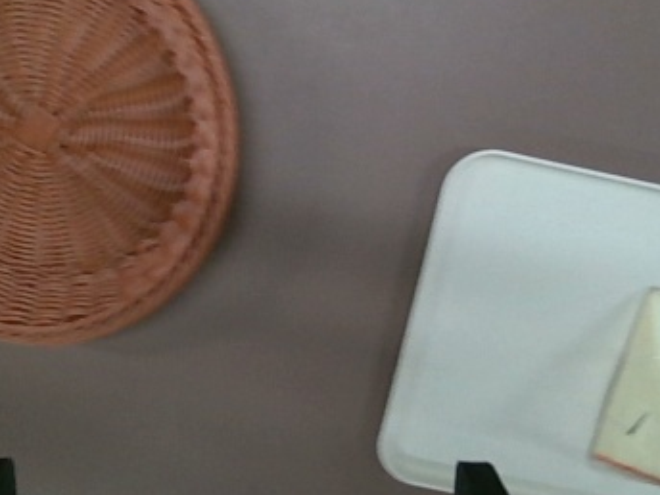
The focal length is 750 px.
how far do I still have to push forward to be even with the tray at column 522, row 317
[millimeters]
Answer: about 382 millimeters
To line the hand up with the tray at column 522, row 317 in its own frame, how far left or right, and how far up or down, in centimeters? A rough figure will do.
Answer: 18 centimeters right, then 8 centimeters down
